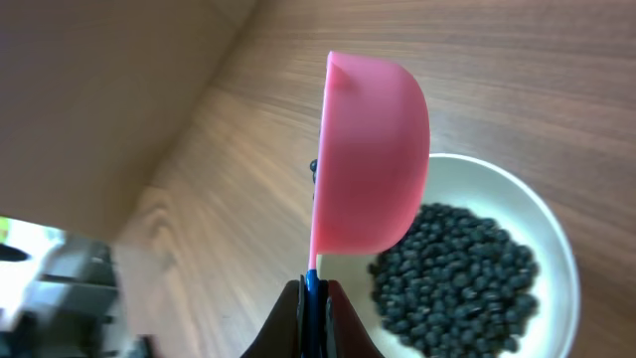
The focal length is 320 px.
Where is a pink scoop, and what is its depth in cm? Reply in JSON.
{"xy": [374, 129], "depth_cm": 8.8}
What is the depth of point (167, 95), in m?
0.798
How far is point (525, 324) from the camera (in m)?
0.209
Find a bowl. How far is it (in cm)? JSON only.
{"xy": [469, 183], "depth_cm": 23.4}
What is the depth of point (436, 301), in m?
0.238
